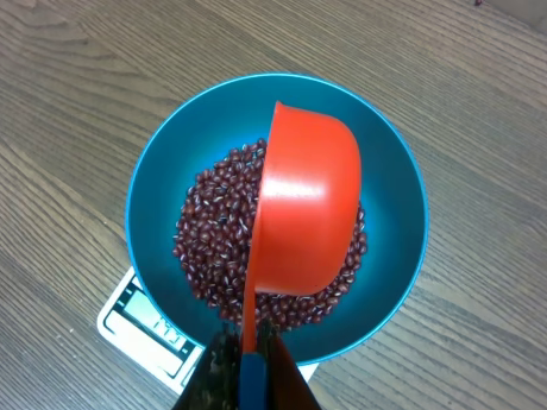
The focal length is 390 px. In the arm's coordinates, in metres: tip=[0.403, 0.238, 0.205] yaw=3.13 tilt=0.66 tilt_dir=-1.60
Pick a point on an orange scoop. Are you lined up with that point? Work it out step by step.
Orange scoop: pixel (305, 203)
Spot straight below the gripper: (256, 321)
Offset right in the image ≈ 0.013 m
Offset up in the image ≈ 0.038 m
Image right, in the arm's axes = (cos(yaw), sin(yaw)) = (cos(3.13), sin(3.13)) = (-1.000, 0.012)
Image up, in the arm's axes = (-sin(yaw), cos(yaw)) = (-0.012, -1.000)
Move = offset right * image right + offset up * image up = 0.013 * (-1.000, 0.012) + 0.038 * (-0.012, -1.000) = (-0.013, -0.038) m
Target = tip + move = (0.403, 0.238) + (-0.013, -0.038) = (0.390, 0.200) m
Length of the move = sqrt((-0.013)^2 + (-0.038)^2) = 0.040 m
Lined up (within 0.02 m)? 0.040 >= 0.02, so no
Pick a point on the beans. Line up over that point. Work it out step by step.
Beans: pixel (208, 232)
Spot straight below the gripper: (256, 321)
Offset right in the image ≈ -0.032 m
Offset up in the image ≈ 0.058 m
Image right, in the arm's axes = (cos(yaw), sin(yaw)) = (cos(3.13), sin(3.13)) = (-1.000, 0.012)
Image up, in the arm's axes = (-sin(yaw), cos(yaw)) = (-0.012, -1.000)
Move = offset right * image right + offset up * image up = -0.032 * (-1.000, 0.012) + 0.058 * (-0.012, -1.000) = (0.031, -0.058) m
Target = tip + move = (0.403, 0.238) + (0.031, -0.058) = (0.434, 0.180) m
Length of the move = sqrt(0.031^2 + (-0.058)^2) = 0.066 m
Lined up already (within 0.02 m)? 0.066 >= 0.02, so no
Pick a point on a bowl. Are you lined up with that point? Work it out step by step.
Bowl: pixel (397, 195)
Spot straight below the gripper: (256, 321)
Offset right in the image ≈ 0.086 m
Offset up in the image ≈ 0.076 m
Image right, in the arm's axes = (cos(yaw), sin(yaw)) = (cos(3.13), sin(3.13)) = (-1.000, 0.012)
Image up, in the arm's axes = (-sin(yaw), cos(yaw)) = (-0.012, -1.000)
Move = offset right * image right + offset up * image up = 0.086 * (-1.000, 0.012) + 0.076 * (-0.012, -1.000) = (-0.087, -0.075) m
Target = tip + move = (0.403, 0.238) + (-0.087, -0.075) = (0.316, 0.163) m
Length of the move = sqrt((-0.087)^2 + (-0.075)^2) = 0.115 m
Lined up (within 0.02 m)? 0.115 >= 0.02, so no
